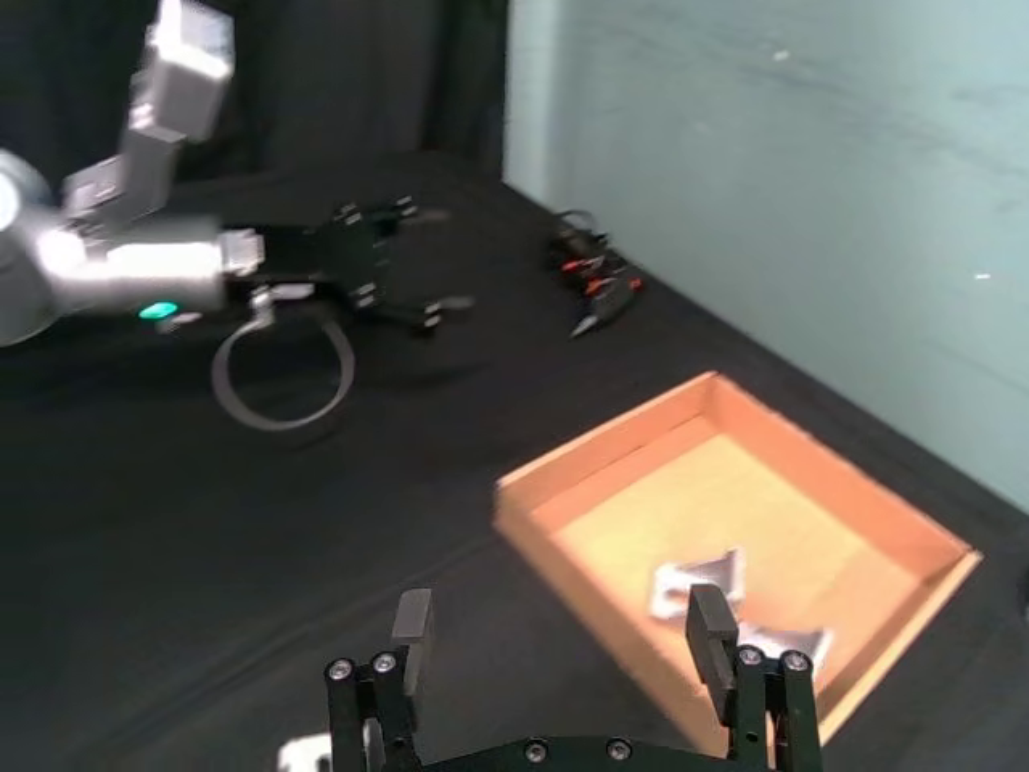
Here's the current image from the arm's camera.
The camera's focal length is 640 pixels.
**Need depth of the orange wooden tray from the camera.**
~17.6 inches

